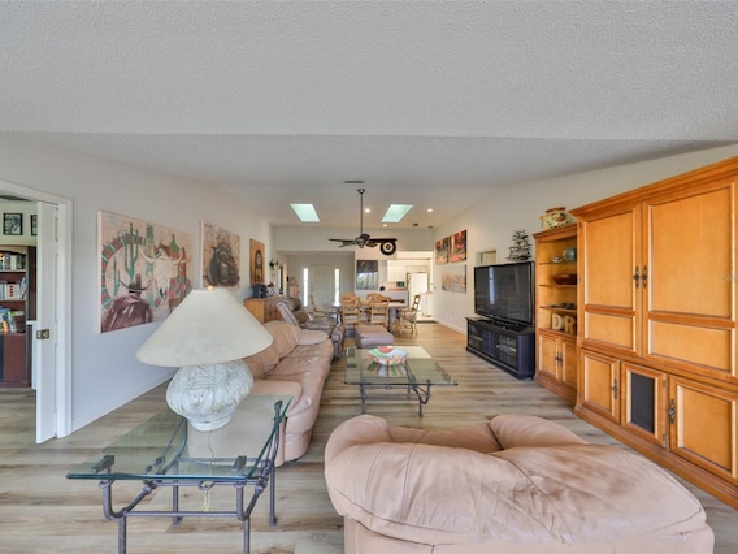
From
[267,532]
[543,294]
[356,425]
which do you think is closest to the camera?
[356,425]

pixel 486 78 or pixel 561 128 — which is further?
pixel 561 128

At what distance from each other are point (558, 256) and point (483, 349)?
1953 millimetres

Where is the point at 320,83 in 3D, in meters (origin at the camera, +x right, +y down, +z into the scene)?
(-0.30, -1.14, 1.79)

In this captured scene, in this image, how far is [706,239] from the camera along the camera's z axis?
6.74 ft

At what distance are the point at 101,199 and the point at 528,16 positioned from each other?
144 inches

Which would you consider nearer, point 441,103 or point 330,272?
point 441,103

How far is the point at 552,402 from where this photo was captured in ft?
11.1

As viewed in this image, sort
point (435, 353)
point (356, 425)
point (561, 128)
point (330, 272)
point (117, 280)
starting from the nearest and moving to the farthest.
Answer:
point (356, 425)
point (561, 128)
point (117, 280)
point (435, 353)
point (330, 272)

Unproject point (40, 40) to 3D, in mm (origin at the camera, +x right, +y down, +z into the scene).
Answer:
(-1563, -1120, 1360)

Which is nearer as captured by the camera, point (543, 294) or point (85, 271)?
point (85, 271)

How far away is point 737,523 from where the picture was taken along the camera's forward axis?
180 centimetres

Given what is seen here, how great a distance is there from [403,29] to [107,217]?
3.13 m

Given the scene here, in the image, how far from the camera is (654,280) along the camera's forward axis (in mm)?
2356

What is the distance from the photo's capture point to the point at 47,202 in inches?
94.0

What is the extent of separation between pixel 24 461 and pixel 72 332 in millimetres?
972

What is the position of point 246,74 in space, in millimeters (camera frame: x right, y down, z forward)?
(-697, -1136, 1679)

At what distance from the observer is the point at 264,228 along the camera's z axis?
7734 millimetres

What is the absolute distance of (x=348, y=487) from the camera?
84cm

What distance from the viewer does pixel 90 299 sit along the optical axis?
273 cm

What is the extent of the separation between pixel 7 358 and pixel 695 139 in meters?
7.31

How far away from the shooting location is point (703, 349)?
207 centimetres

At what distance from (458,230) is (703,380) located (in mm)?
5748
